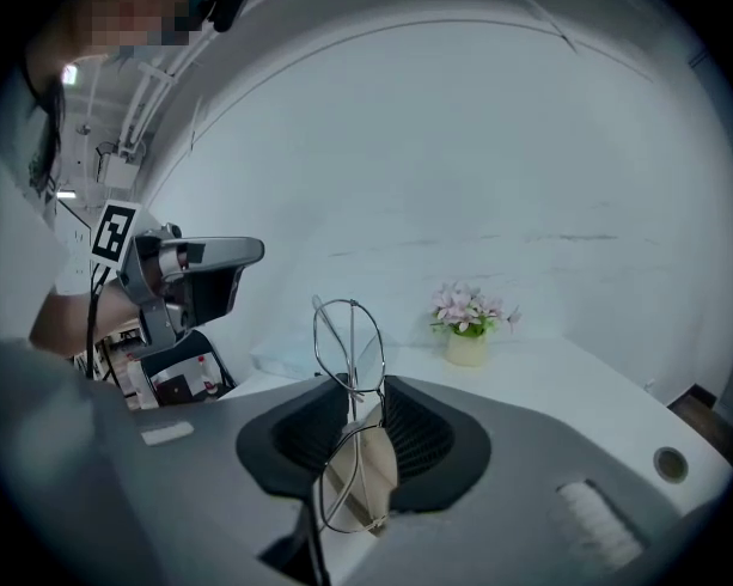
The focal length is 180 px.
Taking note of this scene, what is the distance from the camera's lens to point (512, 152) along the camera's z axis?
13.94 inches

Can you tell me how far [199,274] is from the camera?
5.58 inches

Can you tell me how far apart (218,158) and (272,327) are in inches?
39.25

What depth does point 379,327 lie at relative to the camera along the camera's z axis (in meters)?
0.568

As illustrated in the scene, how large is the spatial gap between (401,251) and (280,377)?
1.553 ft

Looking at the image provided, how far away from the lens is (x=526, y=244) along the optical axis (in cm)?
39.2

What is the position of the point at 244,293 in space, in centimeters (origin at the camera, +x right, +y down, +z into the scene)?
(-56.8, 0.4, 74.9)

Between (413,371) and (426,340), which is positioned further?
(426,340)

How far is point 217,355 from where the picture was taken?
902 mm

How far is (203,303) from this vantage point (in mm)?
166

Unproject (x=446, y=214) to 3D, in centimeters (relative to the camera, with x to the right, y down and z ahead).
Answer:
(22.3, -21.7, 45.4)

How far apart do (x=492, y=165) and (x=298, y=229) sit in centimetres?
65.3

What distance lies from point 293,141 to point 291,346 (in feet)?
2.447

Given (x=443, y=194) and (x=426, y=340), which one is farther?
(x=426, y=340)

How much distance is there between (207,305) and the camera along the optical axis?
170mm

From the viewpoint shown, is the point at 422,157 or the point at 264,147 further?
the point at 264,147

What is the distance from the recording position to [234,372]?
2.940ft
